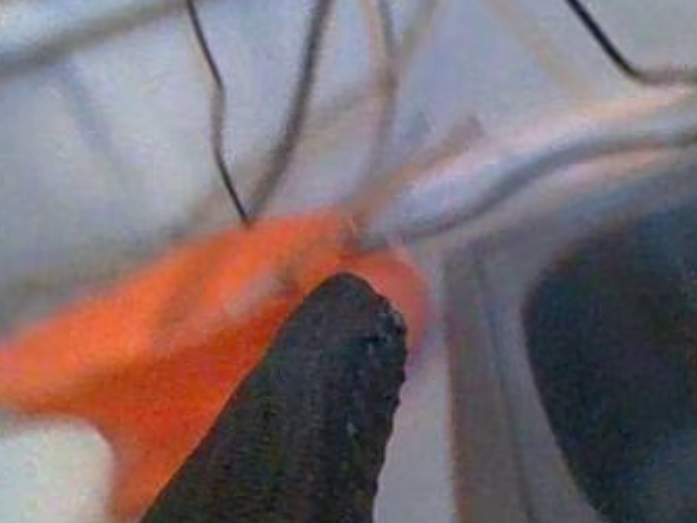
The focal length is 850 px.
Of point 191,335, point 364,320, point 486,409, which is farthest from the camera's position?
point 191,335

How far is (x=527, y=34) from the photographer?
535mm

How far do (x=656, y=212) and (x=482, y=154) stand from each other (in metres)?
0.136

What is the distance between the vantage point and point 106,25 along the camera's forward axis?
55.2cm

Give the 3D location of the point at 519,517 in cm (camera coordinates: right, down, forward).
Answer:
(4.7, 7.1, 22.6)

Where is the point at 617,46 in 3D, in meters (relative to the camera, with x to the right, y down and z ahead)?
(0.178, -0.144, 0.535)

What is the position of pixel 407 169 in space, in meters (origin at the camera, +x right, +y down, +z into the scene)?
(0.041, -0.063, 0.567)

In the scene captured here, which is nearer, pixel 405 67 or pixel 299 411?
pixel 299 411

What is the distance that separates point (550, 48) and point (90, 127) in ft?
1.003

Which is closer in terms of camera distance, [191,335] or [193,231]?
[191,335]

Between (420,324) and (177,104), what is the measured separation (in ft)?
0.832

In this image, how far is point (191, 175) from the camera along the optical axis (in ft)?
1.871

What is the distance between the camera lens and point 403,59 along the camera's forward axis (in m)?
0.541

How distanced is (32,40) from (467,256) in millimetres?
314

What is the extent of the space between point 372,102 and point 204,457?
495 mm

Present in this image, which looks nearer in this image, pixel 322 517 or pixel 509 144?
pixel 322 517

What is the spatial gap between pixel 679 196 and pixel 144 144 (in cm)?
34.3

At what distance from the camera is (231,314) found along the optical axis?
365 millimetres

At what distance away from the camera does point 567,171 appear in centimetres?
51.9

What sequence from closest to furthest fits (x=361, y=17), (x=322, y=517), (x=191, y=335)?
1. (x=322, y=517)
2. (x=191, y=335)
3. (x=361, y=17)

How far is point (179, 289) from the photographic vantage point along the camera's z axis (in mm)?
459

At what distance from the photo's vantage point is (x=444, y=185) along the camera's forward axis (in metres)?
0.560

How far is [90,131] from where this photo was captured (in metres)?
0.572
